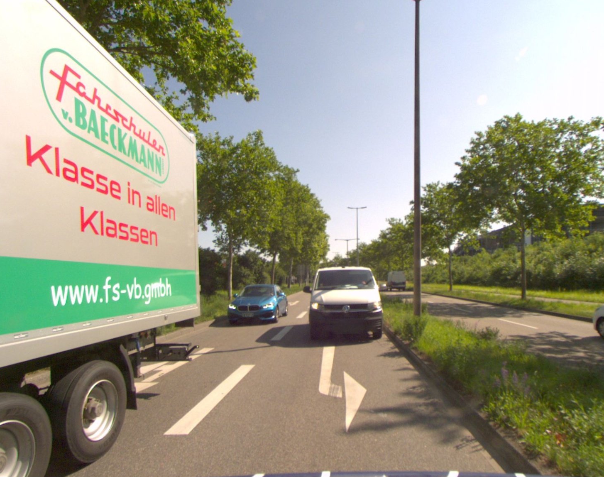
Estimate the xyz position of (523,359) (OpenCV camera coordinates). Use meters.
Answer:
(3.79, 2.07, 6.02)

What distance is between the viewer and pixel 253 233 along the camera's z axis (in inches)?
1053

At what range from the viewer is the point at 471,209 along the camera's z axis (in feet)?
74.4

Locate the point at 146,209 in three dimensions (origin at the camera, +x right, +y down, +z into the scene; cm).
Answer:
(-168, -29, 429)

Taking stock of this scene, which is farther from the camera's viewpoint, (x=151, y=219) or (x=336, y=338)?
(x=336, y=338)

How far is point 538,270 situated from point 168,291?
44.5 metres

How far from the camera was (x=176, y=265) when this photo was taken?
194 inches

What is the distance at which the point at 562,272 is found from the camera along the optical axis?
34.1m

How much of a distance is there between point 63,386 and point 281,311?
11515 millimetres

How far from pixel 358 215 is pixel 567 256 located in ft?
76.8

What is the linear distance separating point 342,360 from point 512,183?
2038cm

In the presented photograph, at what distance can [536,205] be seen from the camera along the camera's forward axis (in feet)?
61.8

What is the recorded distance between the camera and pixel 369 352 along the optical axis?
27.0ft

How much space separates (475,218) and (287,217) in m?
15.6

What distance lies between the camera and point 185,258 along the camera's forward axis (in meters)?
5.33

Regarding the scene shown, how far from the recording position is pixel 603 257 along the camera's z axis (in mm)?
30440

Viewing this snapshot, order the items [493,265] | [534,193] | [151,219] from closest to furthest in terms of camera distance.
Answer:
[151,219] → [534,193] → [493,265]

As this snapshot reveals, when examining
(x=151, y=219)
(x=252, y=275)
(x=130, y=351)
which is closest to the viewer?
(x=130, y=351)

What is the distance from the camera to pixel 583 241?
3902cm

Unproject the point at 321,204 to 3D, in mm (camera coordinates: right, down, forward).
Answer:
(2794, -4416, 52185)

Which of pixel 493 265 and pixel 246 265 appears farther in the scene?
pixel 246 265

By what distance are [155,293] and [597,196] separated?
24.9m

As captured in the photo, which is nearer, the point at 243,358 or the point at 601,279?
the point at 243,358
